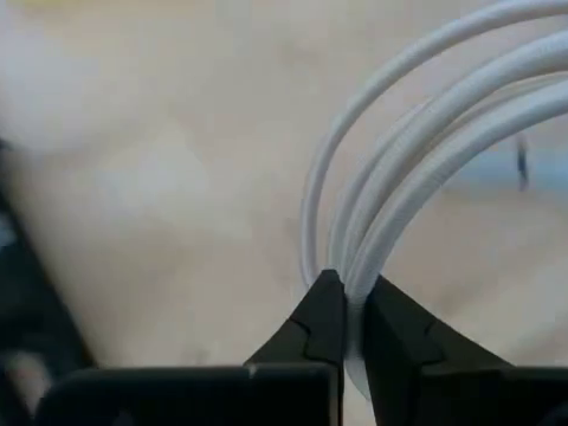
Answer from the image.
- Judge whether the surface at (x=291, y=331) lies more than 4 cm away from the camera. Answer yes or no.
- Yes
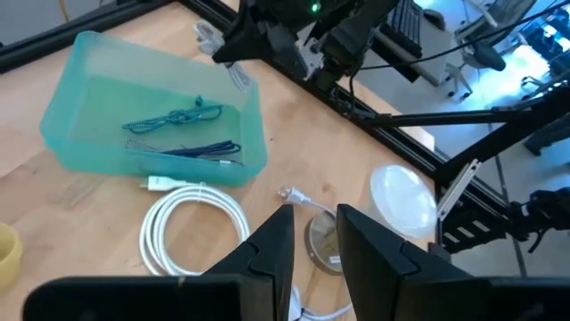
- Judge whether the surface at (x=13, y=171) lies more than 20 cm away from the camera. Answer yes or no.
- Yes
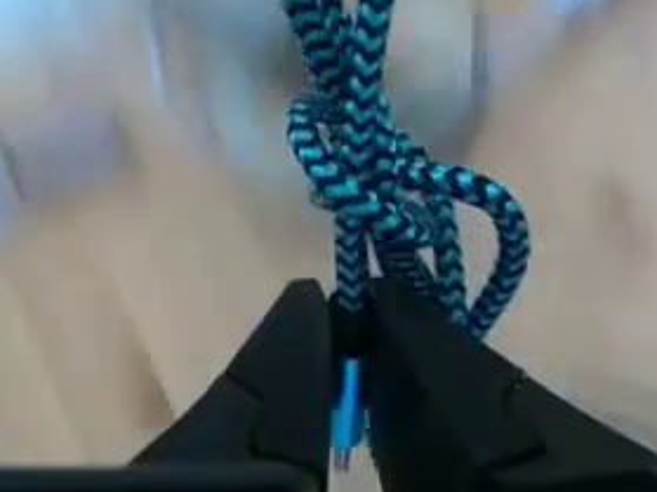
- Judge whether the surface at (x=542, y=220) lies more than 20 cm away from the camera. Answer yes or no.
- Yes
